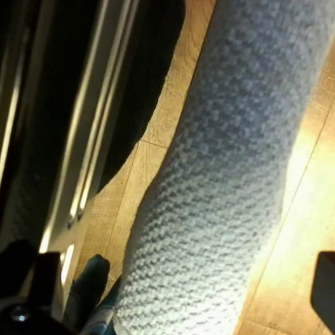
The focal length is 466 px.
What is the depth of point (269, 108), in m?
0.155
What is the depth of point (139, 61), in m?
0.221
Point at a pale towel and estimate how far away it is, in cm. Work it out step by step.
Position in the image: (221, 189)
Edges: (167, 153), (283, 197)
Apparent size = √((283 - 167)² + (197 - 153)²) = 124 px
Actual size ≈ 4.6 cm
Distance = focal length · actual size / apparent size = 466 · 4.6 / 124 = 17.3 cm
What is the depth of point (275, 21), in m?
0.149
